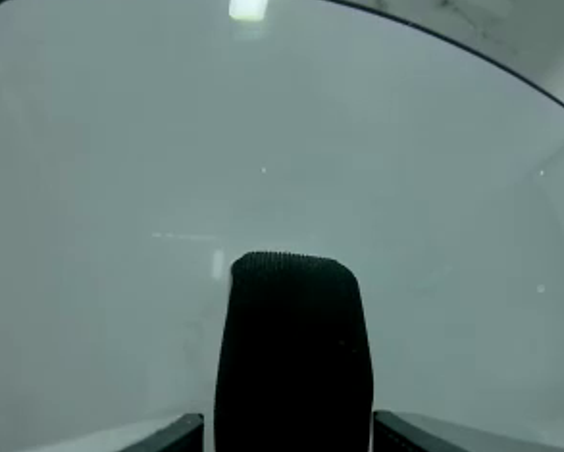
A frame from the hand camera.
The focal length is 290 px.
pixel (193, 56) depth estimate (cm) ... 22.3
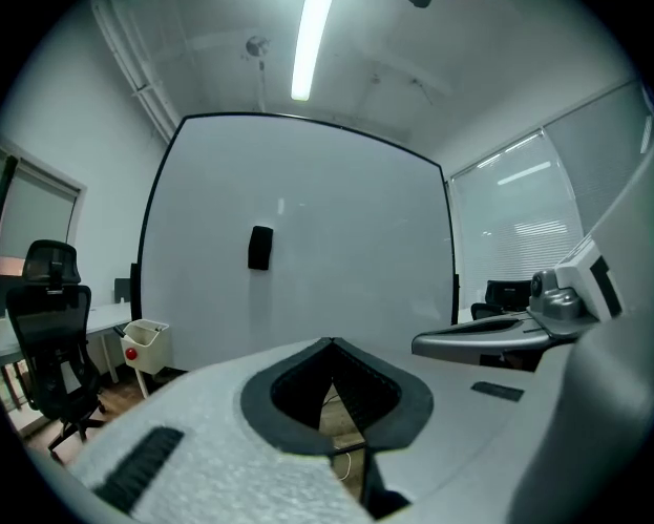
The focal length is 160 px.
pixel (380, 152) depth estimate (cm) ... 55.1
